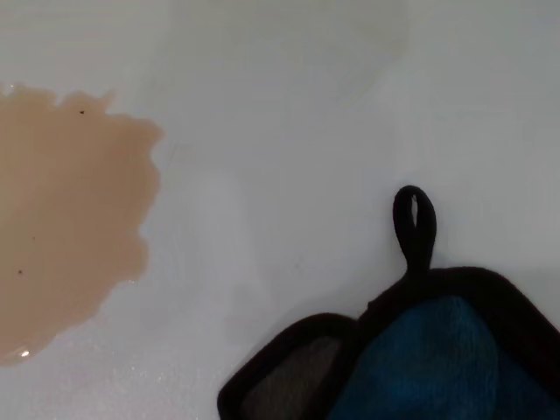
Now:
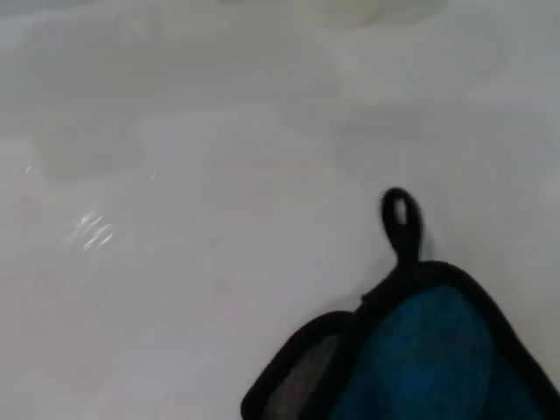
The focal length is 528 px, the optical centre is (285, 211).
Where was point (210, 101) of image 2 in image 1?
out of view
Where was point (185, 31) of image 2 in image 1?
out of view
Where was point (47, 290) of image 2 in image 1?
out of view
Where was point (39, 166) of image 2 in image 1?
out of view
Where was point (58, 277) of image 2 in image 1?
out of view
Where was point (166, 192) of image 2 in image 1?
out of view
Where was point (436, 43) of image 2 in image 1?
out of view
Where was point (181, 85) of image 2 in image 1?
out of view
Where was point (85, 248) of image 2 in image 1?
out of view
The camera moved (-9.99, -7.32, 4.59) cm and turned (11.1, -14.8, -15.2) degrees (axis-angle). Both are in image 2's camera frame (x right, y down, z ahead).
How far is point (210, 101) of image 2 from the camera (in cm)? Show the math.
In image 1: out of view, so can't triangulate
Depth ≈ 25.1 cm
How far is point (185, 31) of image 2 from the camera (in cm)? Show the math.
In image 1: out of view, so can't triangulate
Depth ≈ 27.2 cm
